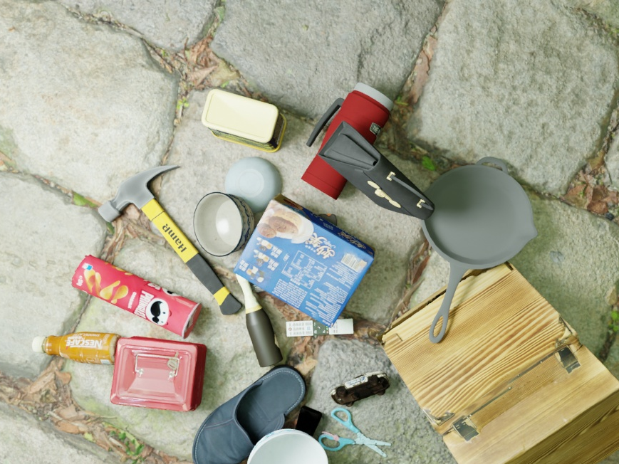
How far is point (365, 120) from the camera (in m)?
1.13
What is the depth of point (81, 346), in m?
1.20
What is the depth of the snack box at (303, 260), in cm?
115.8
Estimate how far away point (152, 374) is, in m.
1.16
